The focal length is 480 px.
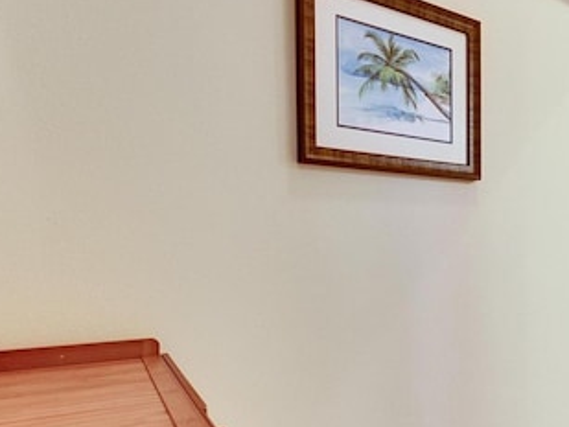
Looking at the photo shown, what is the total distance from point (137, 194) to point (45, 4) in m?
0.40

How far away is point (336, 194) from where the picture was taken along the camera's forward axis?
1.30 metres

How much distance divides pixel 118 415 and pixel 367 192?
0.83 metres

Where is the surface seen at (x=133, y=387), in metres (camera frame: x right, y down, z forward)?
(-0.23, 0.28, 0.86)

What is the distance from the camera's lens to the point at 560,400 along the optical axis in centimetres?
158

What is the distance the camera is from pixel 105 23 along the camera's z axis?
1.14 meters

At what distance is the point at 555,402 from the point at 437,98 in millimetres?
1171

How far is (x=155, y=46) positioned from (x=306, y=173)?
0.43 meters

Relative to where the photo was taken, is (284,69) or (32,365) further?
(284,69)

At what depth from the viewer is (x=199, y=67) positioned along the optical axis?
119 centimetres

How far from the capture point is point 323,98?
4.16 feet

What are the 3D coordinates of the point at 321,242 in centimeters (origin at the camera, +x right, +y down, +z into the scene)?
(11, 8, 128)

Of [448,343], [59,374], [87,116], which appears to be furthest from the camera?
[448,343]

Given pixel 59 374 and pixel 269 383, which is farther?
pixel 269 383

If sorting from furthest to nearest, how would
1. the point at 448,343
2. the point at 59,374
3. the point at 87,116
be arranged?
1. the point at 448,343
2. the point at 87,116
3. the point at 59,374

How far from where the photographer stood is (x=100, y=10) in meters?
1.14

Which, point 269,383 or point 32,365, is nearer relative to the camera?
point 32,365

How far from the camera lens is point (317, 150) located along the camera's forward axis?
1253mm

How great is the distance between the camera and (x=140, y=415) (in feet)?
2.38

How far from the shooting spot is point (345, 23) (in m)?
1.30

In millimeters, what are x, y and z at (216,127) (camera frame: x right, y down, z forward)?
(-142, -196, 1200)

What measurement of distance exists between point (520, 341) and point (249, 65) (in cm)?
122

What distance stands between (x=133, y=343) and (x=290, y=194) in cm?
48
